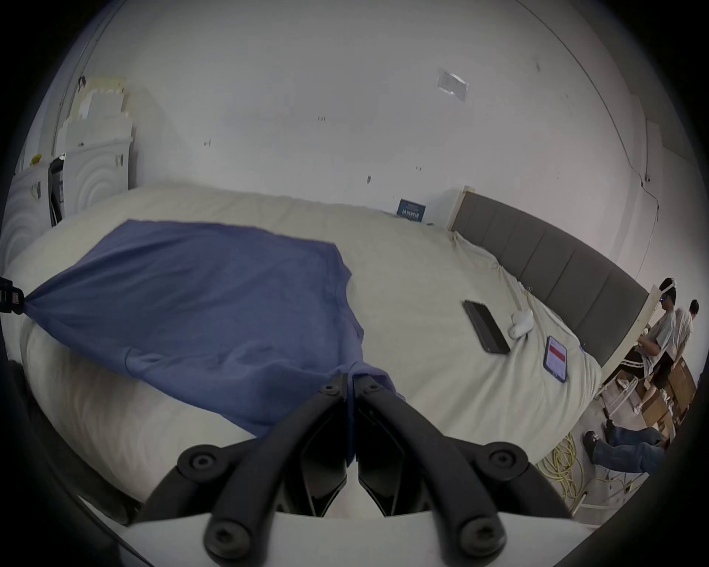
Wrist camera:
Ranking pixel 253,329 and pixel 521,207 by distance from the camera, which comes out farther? Looks like pixel 521,207.
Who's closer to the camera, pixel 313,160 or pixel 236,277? I'd say pixel 236,277.
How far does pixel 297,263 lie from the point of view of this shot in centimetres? Roughly 40.7 centimetres.
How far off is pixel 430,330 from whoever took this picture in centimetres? Estimated at 35.8 centimetres.
